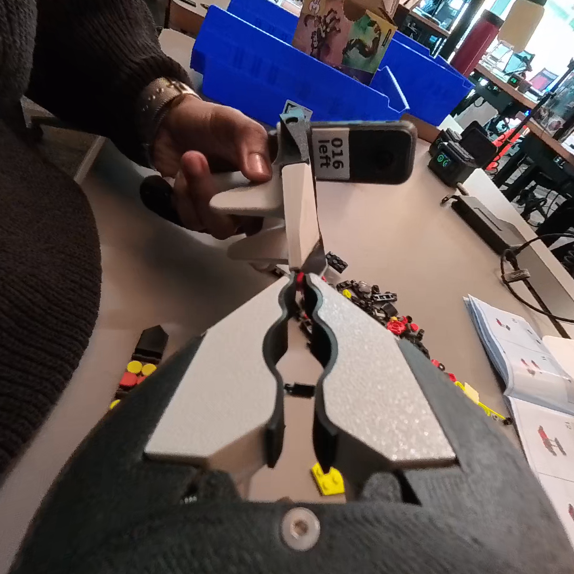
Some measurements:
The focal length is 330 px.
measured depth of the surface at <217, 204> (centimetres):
18
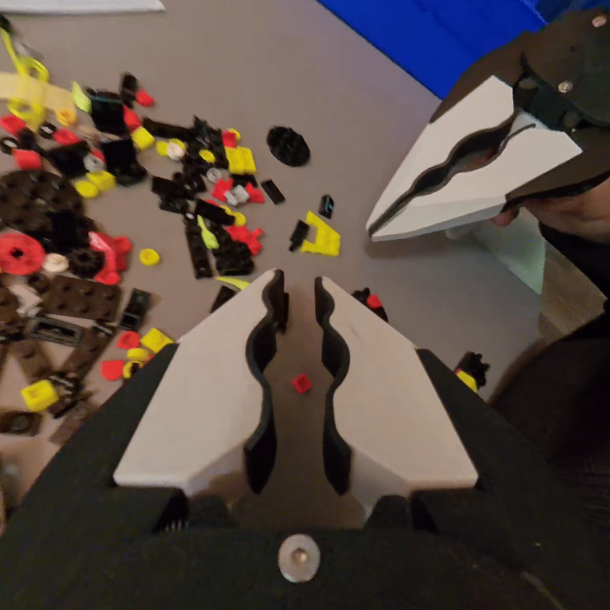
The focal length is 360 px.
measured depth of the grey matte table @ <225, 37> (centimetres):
27
